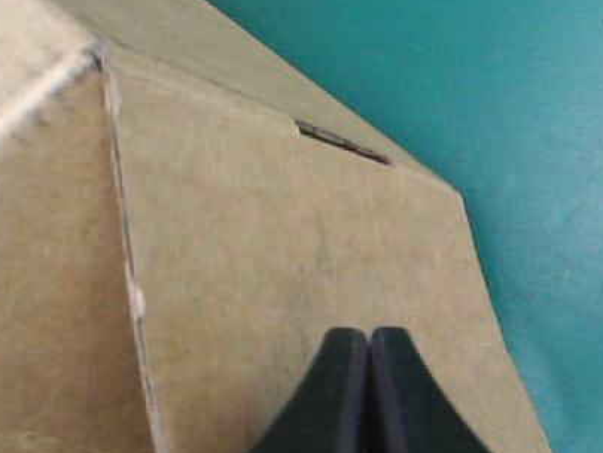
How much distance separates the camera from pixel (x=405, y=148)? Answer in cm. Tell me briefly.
Looks like 31.0 cm.
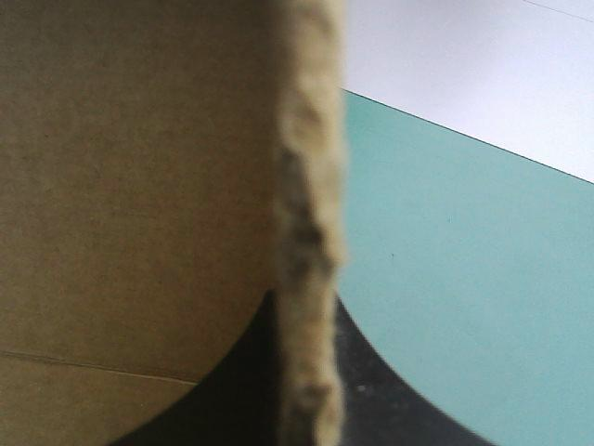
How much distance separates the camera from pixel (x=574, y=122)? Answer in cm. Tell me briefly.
Looks like 64.2 cm.
